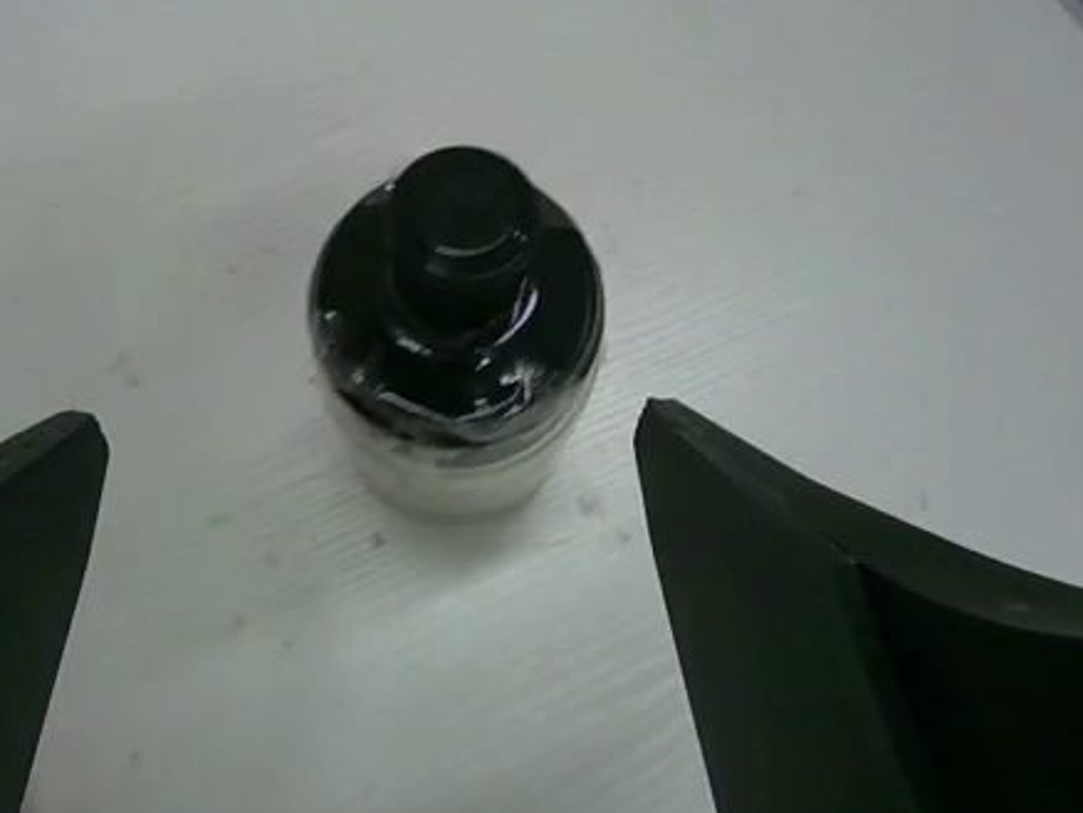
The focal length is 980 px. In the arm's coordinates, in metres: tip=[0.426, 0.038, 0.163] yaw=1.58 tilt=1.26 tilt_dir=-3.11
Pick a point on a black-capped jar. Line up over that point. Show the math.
Black-capped jar: at (458, 295)
Spot straight below the gripper: (423, 554)
Error right in the picture ≈ 0.014 m
Error up in the picture ≈ 0.023 m
Picture right, in the arm's axes = (cos(yaw), sin(yaw)) = (cos(1.58), sin(1.58)) = (-0.009, 1.000)
Picture up, in the arm's axes = (-sin(yaw), cos(yaw)) = (-1.000, -0.009)
Move = error right × picture right + error up × picture up = 0.014 × (-0.009, 1.000) + 0.023 × (-1.000, -0.009) = (-0.023, 0.014) m
New position = tip + move = (0.426, 0.038) + (-0.023, 0.014) = (0.403, 0.052) m
Distance to move = √((-0.023)² + 0.014²) = 0.027 m
Lined up already (within 0.02 m)? 0.027 ≥ 0.02, so no
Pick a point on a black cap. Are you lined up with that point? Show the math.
Black cap: at (463, 208)
Spot straight below the gripper: (423, 554)
Error right in the picture ≈ 0.015 m
Error up in the picture ≈ 0.033 m
Picture right, in the arm's axes = (cos(yaw), sin(yaw)) = (cos(1.58), sin(1.58)) = (-0.009, 1.000)
Picture up, in the arm's axes = (-sin(yaw), cos(yaw)) = (-1.000, -0.009)
Move = error right × picture right + error up × picture up = 0.015 × (-0.009, 1.000) + 0.033 × (-1.000, -0.009) = (-0.033, 0.015) m
New position = tip + move = (0.426, 0.038) + (-0.033, 0.015) = (0.393, 0.053) m
Distance to move = √((-0.033)² + 0.015²) = 0.036 m
Lined up (within 0.02 m)? 0.036 ≥ 0.02, so no
